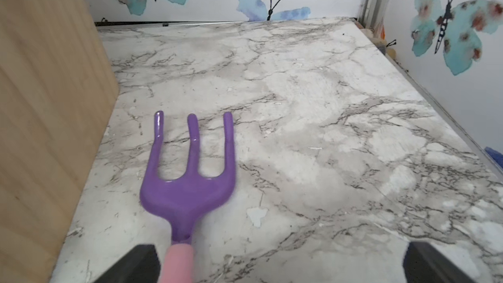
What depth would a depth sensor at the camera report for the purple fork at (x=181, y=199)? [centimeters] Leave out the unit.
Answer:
18.9
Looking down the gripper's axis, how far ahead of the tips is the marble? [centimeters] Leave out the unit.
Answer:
11.9
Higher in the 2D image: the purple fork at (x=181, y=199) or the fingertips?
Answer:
the purple fork at (x=181, y=199)
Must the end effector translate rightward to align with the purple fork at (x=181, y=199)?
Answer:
nope
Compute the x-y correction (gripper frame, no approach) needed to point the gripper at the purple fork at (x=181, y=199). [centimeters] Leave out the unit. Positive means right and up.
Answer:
(-7.2, -5.0)
